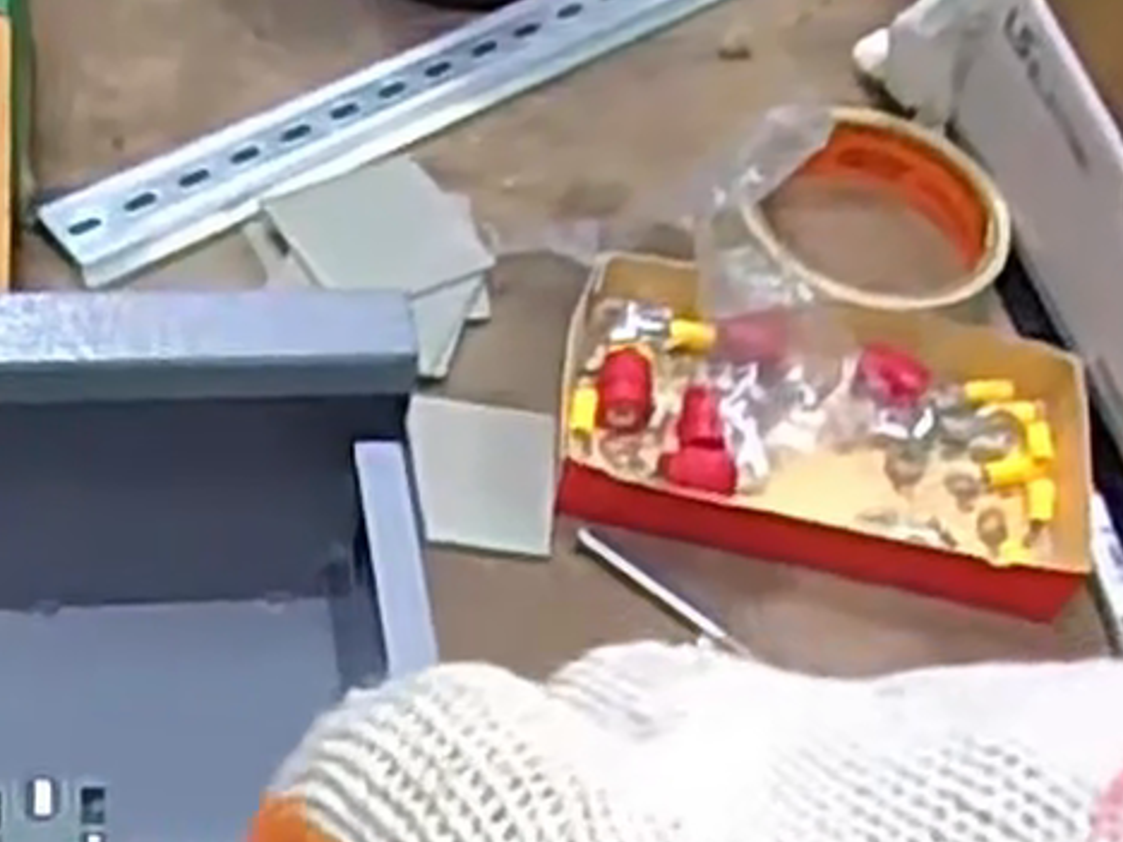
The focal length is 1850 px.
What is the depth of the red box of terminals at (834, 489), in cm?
53.8
